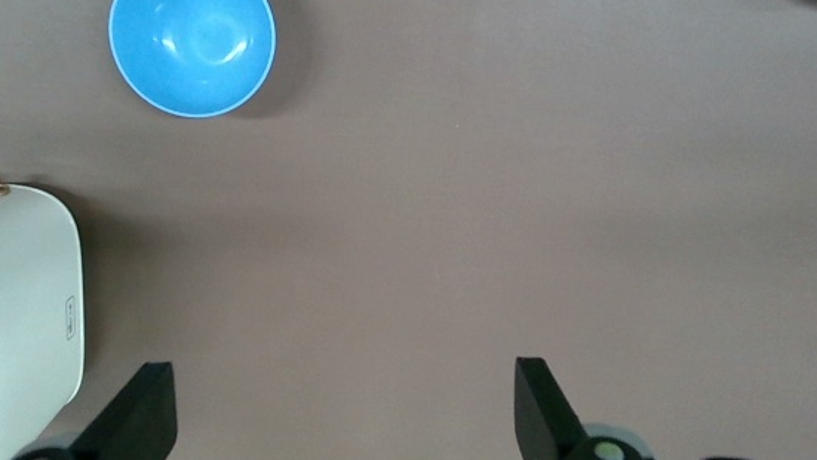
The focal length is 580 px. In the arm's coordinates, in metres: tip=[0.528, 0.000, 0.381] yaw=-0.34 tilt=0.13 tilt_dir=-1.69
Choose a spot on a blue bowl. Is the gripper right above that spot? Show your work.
Blue bowl: pixel (193, 39)
Where the gripper would land: (361, 130)
Gap right in the picture ≈ -0.148 m
Gap up in the picture ≈ 0.090 m
Picture right, in the arm's axes = (cos(yaw), sin(yaw)) = (cos(-0.34), sin(-0.34)) = (0.943, -0.333)
Picture up, in the arm's axes = (-sin(yaw), cos(yaw)) = (0.333, 0.943)
Move = gap right · picture right + gap up · picture up = -0.148 · (0.943, -0.333) + 0.090 · (0.333, 0.943) = (-0.110, 0.134) m
Target = tip + move = (0.528, 0.000) + (-0.110, 0.134) = (0.418, 0.134) m
Length of the move = √((-0.110)² + 0.134²) = 0.173 m
Lined up (within 0.02 m)? 0.173 ≥ 0.02, so no
